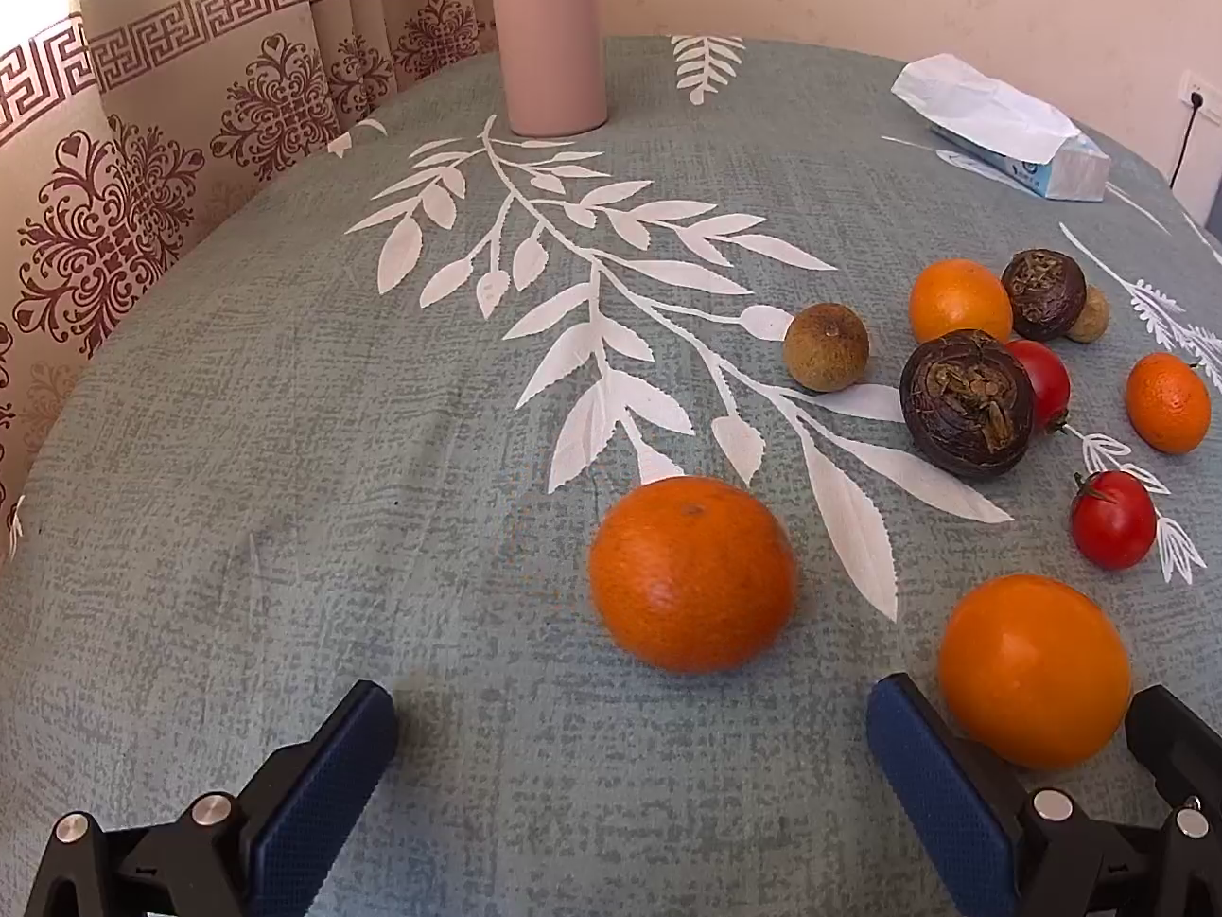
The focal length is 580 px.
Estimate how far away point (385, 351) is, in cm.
18.1
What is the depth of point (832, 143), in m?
0.283
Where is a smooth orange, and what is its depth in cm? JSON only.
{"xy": [958, 293], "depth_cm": 15.3}
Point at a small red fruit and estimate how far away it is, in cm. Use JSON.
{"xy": [1110, 511], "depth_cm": 11.7}
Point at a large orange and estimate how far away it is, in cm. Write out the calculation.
Location: (690, 562)
Edge pixels: (589, 573), (794, 573)
Size in pixels = 794 - 589 = 205 px
Physical size ≈ 3.8 cm
Depth = focal length × physical size / size in pixels = 580 × 3.8 / 205 = 10.8 cm
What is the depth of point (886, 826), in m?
0.094
